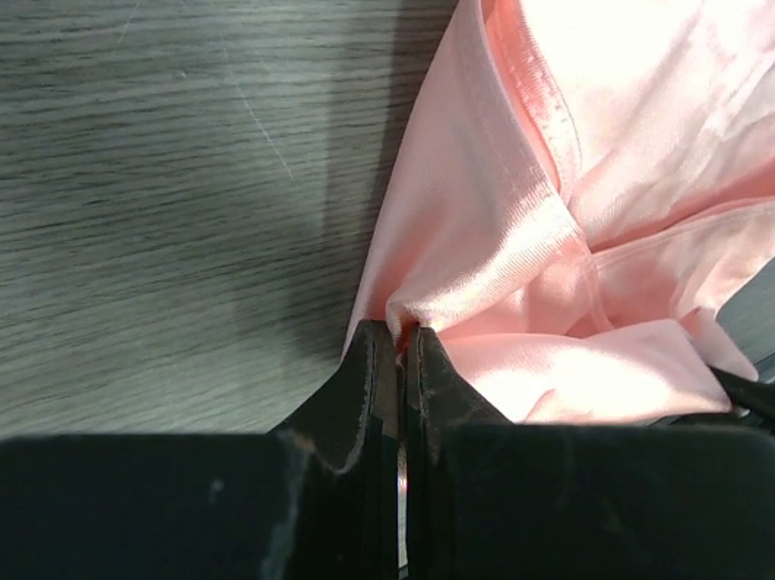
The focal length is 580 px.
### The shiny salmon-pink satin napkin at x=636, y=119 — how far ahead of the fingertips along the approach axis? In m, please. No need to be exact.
0.07 m

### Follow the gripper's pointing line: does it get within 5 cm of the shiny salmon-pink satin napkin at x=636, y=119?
no

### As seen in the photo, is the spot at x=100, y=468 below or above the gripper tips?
below

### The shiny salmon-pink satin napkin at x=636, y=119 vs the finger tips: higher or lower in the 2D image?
higher

